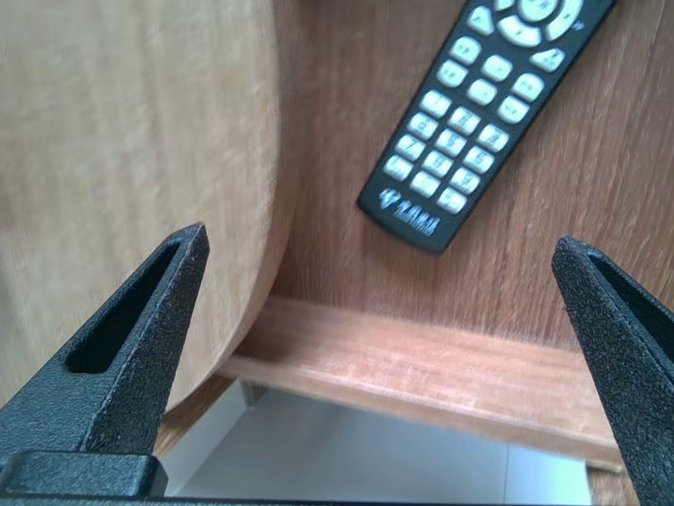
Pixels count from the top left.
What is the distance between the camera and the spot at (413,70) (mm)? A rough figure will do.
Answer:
221 mm
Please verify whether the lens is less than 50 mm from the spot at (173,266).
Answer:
No
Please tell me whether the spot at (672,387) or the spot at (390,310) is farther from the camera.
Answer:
The spot at (390,310)
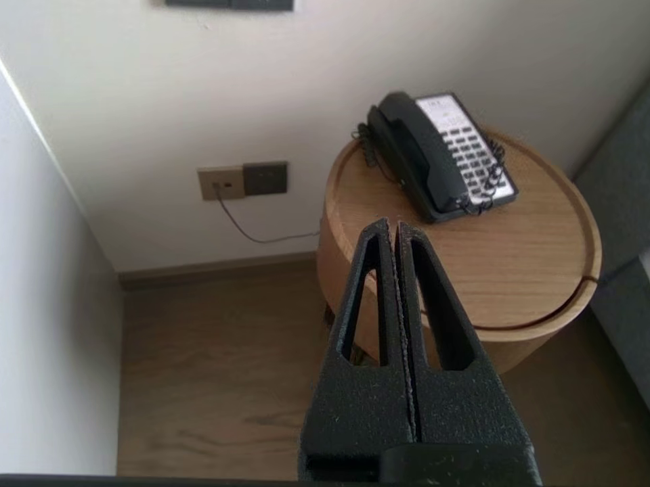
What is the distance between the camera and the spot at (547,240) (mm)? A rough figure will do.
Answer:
609 mm
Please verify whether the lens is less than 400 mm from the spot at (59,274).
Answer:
No
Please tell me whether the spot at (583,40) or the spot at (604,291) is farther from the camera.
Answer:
The spot at (604,291)
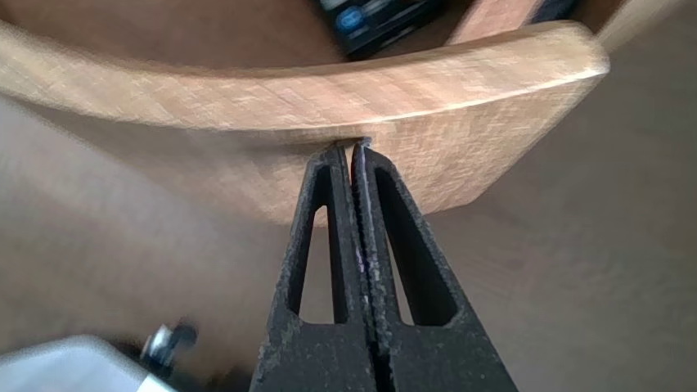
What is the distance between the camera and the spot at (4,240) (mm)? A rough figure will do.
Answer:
771 mm
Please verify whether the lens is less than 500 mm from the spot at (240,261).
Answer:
No
